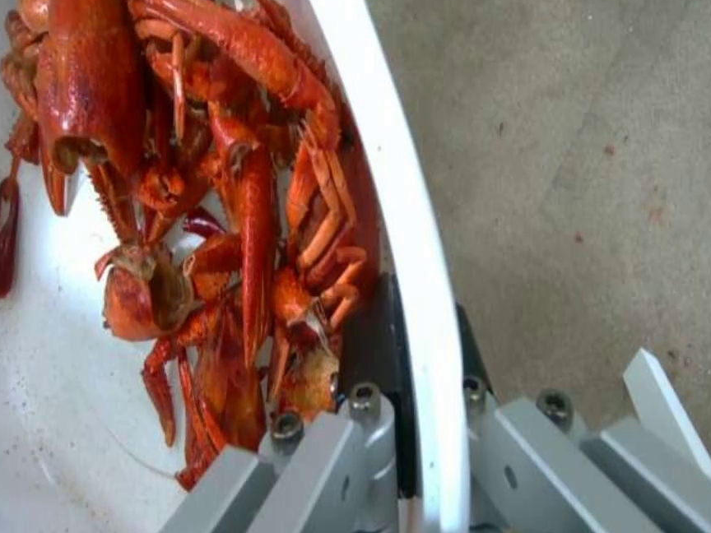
Query: Estimate the camera's range to point <164, 110>.
Result: About 13.8 cm
Query: Estimate the camera's range to point <552, 124>.
Result: About 64.2 cm
Query: Estimate the camera's range to point <451, 104>.
Result: About 69.2 cm
Query: Estimate the camera's range to point <494, 96>.
Result: About 66.6 cm
Query: Estimate the camera's range to point <546, 168>.
Result: About 65.3 cm
